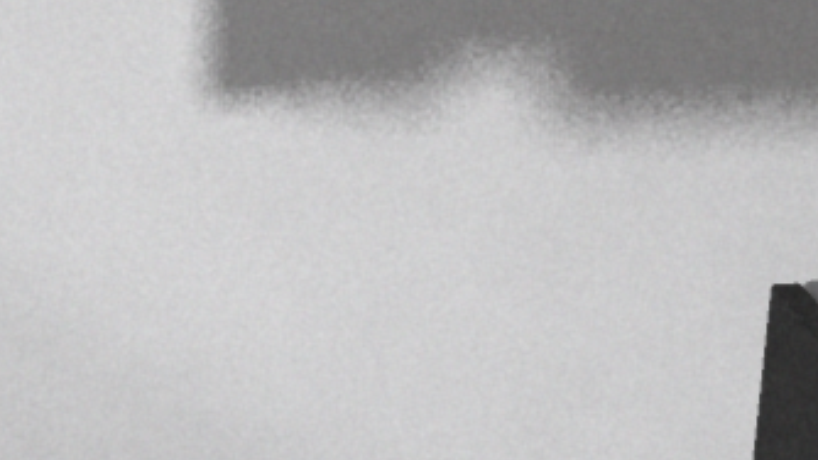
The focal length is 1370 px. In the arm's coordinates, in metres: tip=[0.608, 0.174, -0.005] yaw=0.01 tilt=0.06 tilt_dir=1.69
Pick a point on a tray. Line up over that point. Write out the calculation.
Tray: pixel (358, 62)
Going straight down, the gripper lands at: (229, 92)
Error right in the image ≈ 0.018 m
Error up in the image ≈ 0.004 m
Image right, in the arm's axes = (cos(yaw), sin(yaw)) = (cos(0.01), sin(0.01)) = (1.000, 0.010)
Image up, in the arm's axes = (-sin(yaw), cos(yaw)) = (-0.010, 1.000)
Move = error right × image right + error up × image up = 0.018 × (1.000, 0.010) + 0.004 × (-0.010, 1.000) = (0.018, 0.004) m
Goal = tip + move = (0.608, 0.174) + (0.018, 0.004) = (0.626, 0.178) m
Length of the move = √(0.018² + 0.004²) = 0.018 m
Lined up before the move (within 0.02 m)? 0.018 < 0.02, so yes
